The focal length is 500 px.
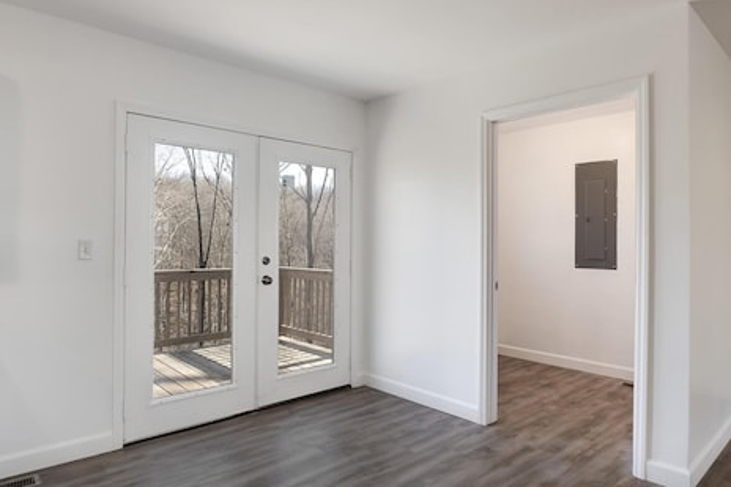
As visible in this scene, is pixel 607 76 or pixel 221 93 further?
pixel 221 93

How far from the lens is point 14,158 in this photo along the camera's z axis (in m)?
2.62

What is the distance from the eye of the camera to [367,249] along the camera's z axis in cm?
436

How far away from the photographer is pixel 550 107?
3.08 metres

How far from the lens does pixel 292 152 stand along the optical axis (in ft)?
12.6

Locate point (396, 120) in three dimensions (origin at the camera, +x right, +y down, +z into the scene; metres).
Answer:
(0.25, -1.02, 4.09)

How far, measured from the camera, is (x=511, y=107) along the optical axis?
10.7 ft

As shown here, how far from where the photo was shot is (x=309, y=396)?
398cm

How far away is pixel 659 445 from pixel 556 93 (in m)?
2.04

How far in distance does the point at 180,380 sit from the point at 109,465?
0.65 m

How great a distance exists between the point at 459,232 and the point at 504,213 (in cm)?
215

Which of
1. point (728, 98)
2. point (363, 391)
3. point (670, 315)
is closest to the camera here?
point (670, 315)

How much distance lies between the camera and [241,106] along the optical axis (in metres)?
3.53

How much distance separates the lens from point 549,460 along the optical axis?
290cm

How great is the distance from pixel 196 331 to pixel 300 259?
96cm

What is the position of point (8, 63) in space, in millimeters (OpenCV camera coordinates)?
(-1878, -947, 2589)

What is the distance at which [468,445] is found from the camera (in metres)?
3.11

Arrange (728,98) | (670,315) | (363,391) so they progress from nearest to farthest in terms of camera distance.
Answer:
(670,315) → (728,98) → (363,391)

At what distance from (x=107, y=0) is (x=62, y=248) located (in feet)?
4.43

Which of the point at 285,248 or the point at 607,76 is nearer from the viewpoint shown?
the point at 607,76

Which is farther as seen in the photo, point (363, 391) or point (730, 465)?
point (363, 391)

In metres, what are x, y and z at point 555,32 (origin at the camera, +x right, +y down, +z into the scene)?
(1.11, -1.24, 2.89)

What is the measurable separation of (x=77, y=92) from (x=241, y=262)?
1450 millimetres
